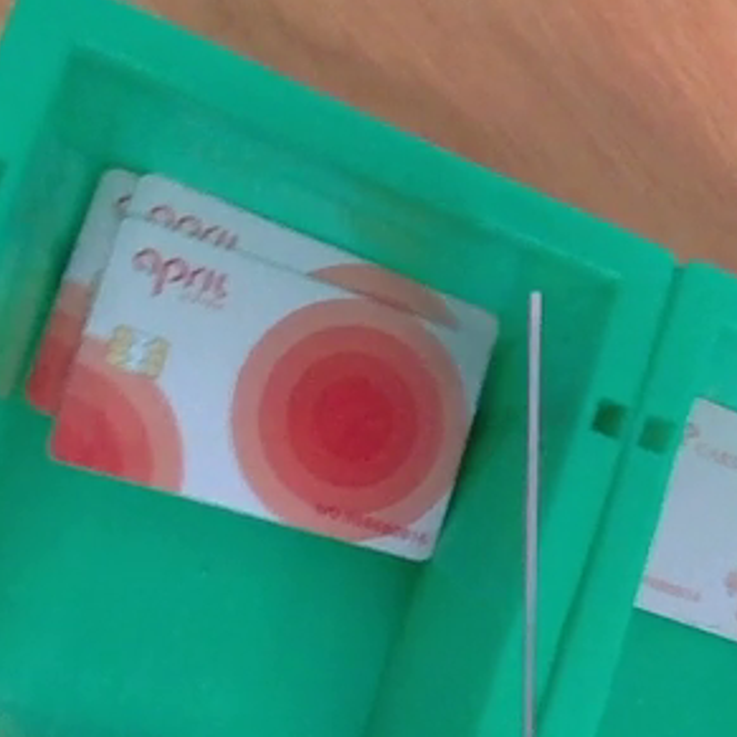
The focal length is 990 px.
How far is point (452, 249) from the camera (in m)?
0.199
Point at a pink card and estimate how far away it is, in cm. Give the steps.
Position in the image: (249, 386)
Opposite edges: (85, 331), (464, 435)
Apparent size = sqrt((464 - 85)^2 + (435 - 331)^2) = 393 px
Physical size ≈ 8.5 cm
Depth = focal length * physical size / apparent size = 990 * 8.5 / 393 = 21.4 cm
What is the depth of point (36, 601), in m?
0.224
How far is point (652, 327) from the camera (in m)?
0.188
